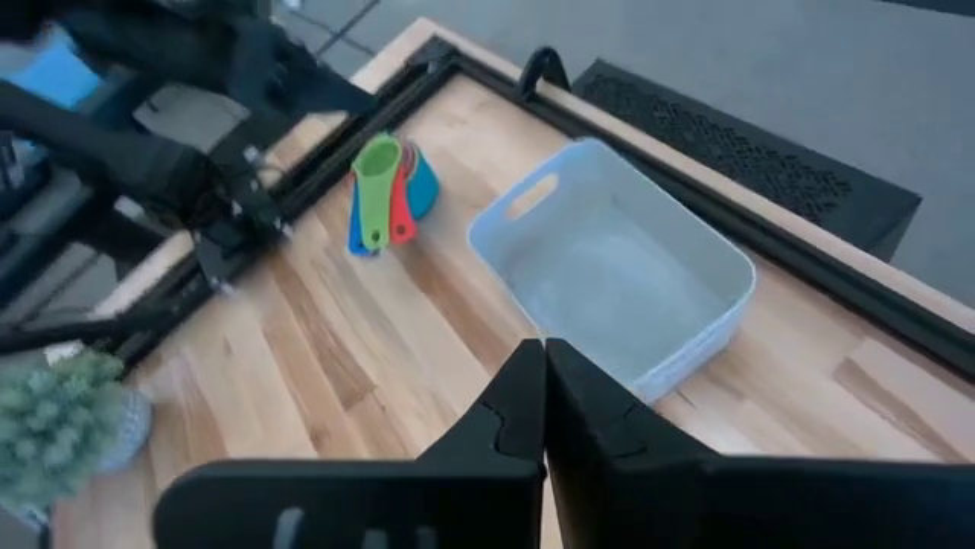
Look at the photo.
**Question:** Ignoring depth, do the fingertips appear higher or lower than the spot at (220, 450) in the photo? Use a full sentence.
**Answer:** In the photo, the fingertips appear higher than the spot at (220, 450).

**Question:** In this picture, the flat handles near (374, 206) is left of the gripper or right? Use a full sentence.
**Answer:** The lateral correction needed for the flat handles near (374, 206) is to the left.

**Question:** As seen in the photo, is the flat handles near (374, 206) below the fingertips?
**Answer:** No.

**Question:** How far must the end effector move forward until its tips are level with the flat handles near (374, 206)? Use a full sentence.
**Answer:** The flat handles near (374, 206) lies ahead of the gripper tips, along the gripper axis, by 0.395 m.

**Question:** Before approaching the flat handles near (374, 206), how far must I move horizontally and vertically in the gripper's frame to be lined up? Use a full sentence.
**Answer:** Move the gripper 0.130 m to the left and 0.053 m down.

